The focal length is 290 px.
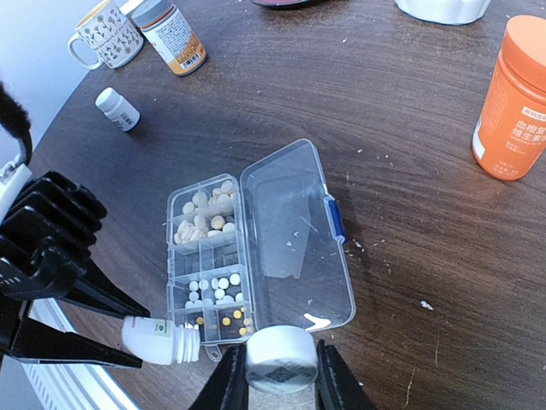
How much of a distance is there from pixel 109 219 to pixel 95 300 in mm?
155

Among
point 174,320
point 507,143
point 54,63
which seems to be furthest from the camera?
point 54,63

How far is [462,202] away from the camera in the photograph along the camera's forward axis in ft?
0.574

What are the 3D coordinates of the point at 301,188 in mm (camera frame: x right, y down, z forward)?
(19, -11, 221)

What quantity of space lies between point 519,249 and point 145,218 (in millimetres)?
317

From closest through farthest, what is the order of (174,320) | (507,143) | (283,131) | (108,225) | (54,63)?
(507,143) → (174,320) → (283,131) → (108,225) → (54,63)

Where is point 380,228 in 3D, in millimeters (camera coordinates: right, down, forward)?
(71, 17, 189)

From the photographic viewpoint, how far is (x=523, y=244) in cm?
14.7

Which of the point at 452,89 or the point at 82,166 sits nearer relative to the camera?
the point at 452,89

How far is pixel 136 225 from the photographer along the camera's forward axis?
263 millimetres

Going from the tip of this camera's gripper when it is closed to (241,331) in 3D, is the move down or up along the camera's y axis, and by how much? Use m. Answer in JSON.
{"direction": "down", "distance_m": 0.035}

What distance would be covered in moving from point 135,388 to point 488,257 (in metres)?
0.290

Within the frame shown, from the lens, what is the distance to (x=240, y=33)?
1.162ft

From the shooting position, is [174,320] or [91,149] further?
[91,149]

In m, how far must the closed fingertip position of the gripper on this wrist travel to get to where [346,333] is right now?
0.091

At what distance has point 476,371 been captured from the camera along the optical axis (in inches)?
5.03

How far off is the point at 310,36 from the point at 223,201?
225mm

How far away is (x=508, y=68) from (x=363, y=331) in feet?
0.579

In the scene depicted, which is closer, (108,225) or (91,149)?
(108,225)

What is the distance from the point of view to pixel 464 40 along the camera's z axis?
0.760ft

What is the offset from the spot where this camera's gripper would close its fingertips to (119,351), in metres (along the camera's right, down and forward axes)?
(-0.088, 0.027, 0.037)

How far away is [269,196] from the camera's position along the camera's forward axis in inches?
8.95

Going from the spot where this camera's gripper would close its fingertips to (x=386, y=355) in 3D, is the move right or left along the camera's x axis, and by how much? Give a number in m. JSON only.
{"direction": "right", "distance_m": 0.065}

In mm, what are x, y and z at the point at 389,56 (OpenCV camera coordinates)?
(113, -147, 251)

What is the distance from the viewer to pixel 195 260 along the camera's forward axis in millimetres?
223

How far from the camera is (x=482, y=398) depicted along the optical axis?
118mm

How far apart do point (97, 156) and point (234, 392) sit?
384 mm
